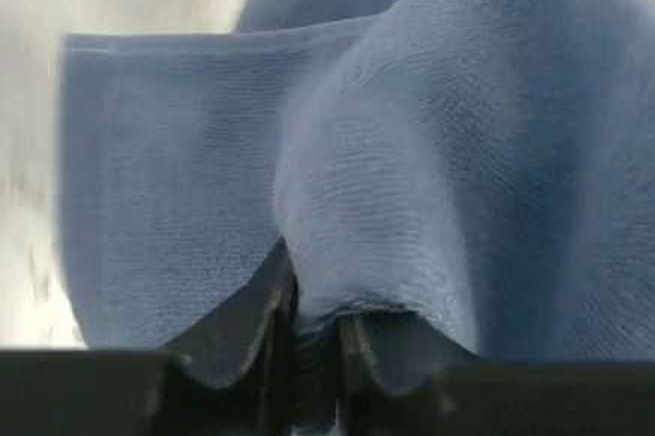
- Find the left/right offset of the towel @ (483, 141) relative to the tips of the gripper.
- Right 0.041 metres
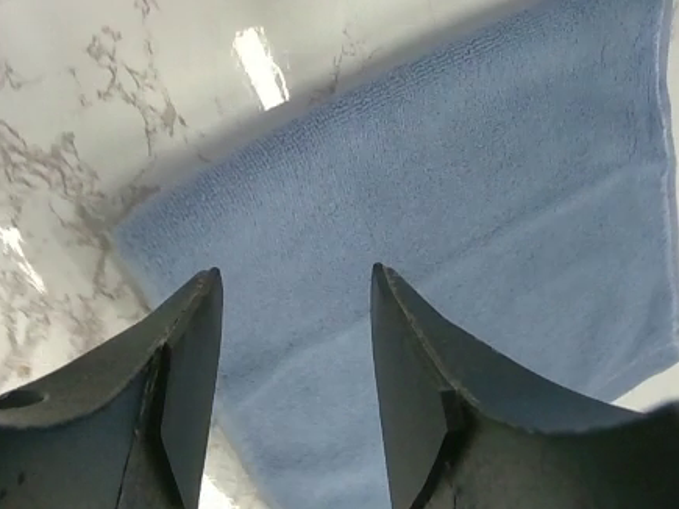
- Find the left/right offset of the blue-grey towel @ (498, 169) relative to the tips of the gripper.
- Right 0.091 metres
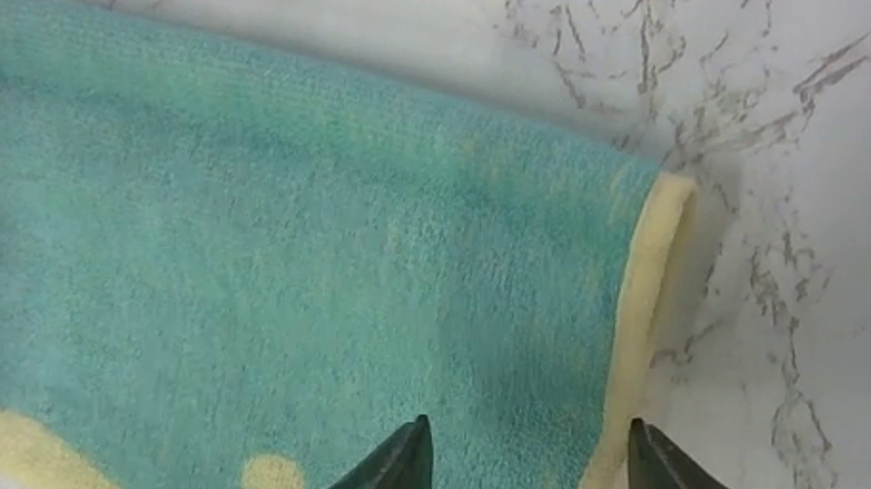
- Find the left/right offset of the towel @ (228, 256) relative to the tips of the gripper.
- Left 0.072 metres
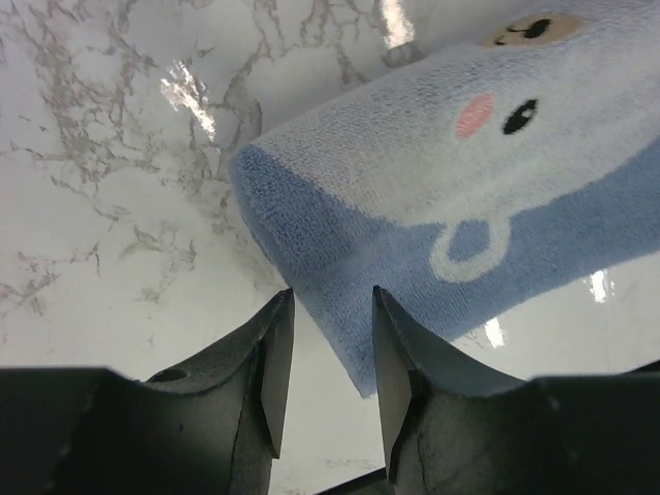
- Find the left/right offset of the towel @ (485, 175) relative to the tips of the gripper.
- Right 0.057 metres
